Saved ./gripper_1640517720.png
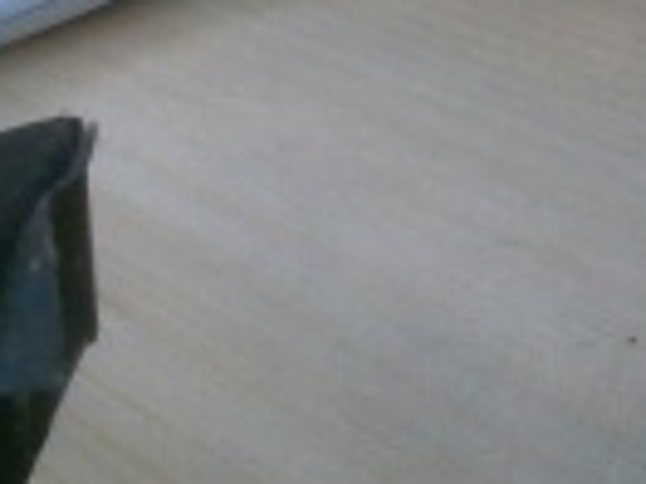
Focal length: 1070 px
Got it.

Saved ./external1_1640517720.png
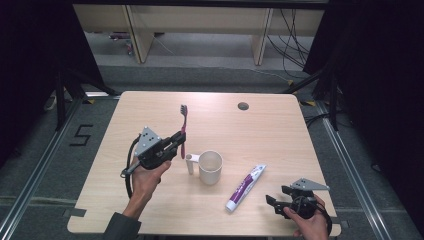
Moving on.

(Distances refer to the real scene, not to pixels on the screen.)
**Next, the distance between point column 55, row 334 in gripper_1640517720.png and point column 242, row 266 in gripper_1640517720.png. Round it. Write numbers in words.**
Five centimetres

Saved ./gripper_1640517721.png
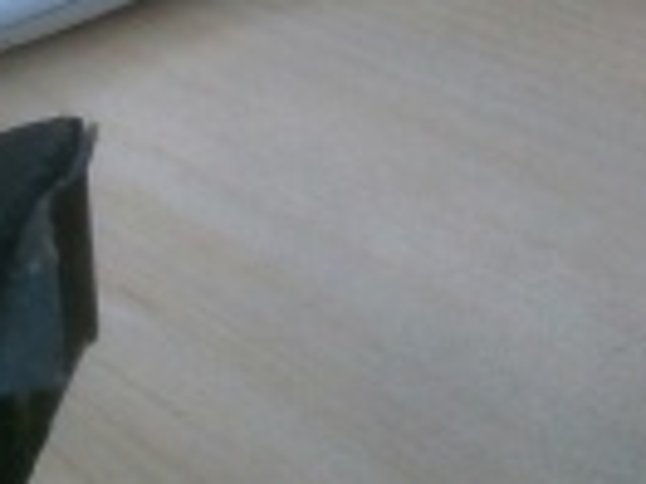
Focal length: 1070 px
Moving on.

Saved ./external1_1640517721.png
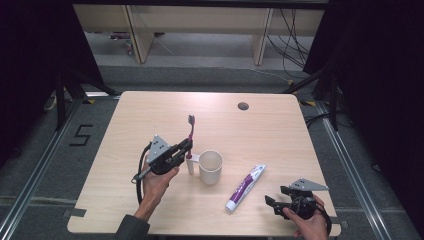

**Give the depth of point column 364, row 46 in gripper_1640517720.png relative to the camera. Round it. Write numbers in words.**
Fifteen centimetres

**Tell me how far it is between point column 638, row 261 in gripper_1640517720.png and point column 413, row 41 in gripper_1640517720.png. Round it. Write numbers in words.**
Four centimetres

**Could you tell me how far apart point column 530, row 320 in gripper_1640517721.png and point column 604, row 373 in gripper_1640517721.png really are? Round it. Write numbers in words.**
One centimetre

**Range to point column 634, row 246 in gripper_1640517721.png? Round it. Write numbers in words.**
Thirteen centimetres

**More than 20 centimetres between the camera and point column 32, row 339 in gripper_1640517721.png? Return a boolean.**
False

